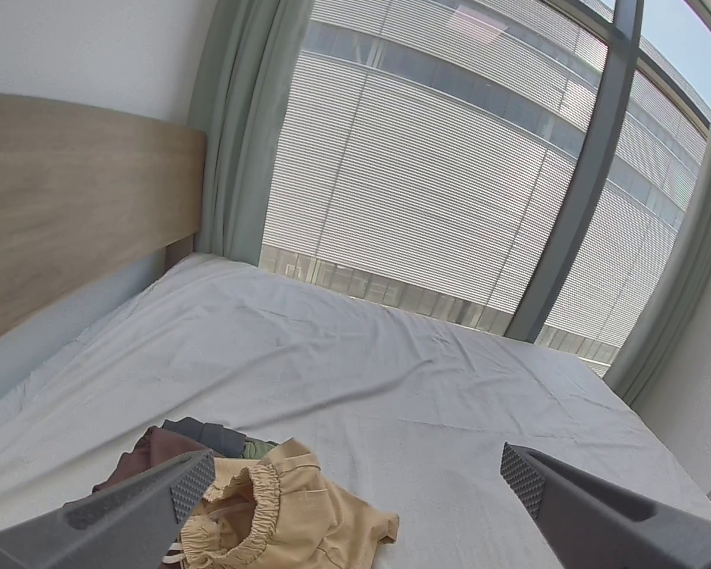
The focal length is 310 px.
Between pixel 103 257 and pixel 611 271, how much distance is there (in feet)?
6.948

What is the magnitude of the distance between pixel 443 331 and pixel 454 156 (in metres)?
0.749

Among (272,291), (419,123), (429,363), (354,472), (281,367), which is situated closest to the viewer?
(354,472)

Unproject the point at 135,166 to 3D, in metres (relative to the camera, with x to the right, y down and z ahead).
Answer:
(-0.572, -0.315, 0.672)

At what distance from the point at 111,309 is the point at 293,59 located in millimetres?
1016

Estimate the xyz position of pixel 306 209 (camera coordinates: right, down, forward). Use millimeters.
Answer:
(-208, -320, 1279)

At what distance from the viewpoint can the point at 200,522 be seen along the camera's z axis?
0.259 meters

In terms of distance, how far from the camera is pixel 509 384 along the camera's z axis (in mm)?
948

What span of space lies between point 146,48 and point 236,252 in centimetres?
78.9

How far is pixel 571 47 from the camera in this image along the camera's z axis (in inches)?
43.05

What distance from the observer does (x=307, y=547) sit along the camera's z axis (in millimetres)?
251

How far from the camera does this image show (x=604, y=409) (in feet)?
3.148

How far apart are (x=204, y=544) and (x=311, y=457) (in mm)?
153

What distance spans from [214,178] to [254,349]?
0.724m

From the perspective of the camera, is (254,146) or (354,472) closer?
(354,472)

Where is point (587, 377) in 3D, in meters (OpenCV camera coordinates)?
(1.110, 0.429, 1.220)

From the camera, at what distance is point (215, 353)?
2.183ft

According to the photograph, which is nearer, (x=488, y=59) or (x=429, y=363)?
(x=429, y=363)

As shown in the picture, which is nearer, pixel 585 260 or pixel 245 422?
pixel 245 422

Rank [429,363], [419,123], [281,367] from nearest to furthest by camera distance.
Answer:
[281,367], [429,363], [419,123]

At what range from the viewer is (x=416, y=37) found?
3.564 feet

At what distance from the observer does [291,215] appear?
1282mm

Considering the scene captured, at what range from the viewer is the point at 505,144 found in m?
1.244
